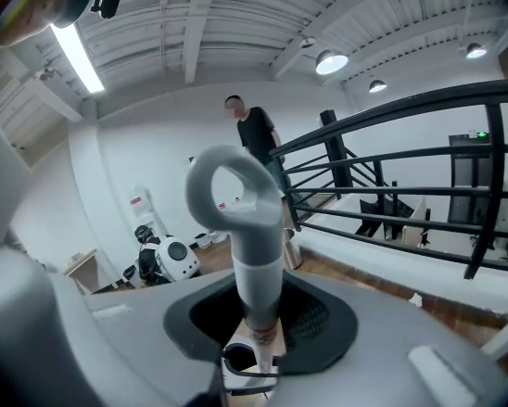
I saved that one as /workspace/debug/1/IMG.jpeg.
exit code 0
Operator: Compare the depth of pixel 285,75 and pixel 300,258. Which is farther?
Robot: I'd go with pixel 285,75.
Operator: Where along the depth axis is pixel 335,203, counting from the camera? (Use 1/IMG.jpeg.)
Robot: About 1.69 m from the camera.
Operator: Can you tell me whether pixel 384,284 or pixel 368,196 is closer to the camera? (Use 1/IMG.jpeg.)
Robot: Pixel 384,284 is nearer the lens.
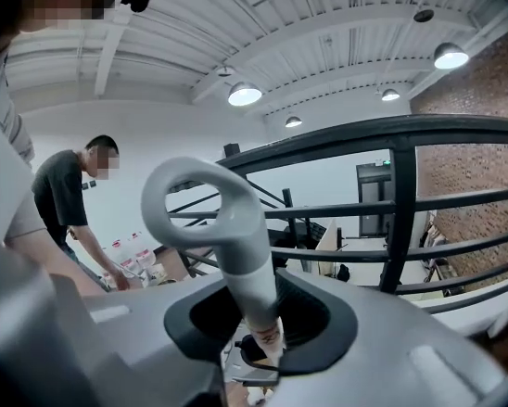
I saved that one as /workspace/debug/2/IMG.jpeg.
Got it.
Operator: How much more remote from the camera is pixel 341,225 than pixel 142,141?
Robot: 3.23 m.
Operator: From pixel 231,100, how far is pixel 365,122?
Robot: 2.15 m
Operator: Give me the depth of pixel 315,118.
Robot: About 4.43 m from the camera.
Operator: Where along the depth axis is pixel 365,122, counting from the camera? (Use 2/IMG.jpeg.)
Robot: 0.24 m, roughly.
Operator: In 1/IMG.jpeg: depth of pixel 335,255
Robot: Maybe 1.00 m.
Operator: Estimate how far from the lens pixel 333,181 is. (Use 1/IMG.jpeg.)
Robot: I'd say 1.71 m.
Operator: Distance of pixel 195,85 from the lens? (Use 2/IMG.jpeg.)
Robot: 2.35 m.
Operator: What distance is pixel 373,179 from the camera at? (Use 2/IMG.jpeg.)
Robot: 4.24 m or so.
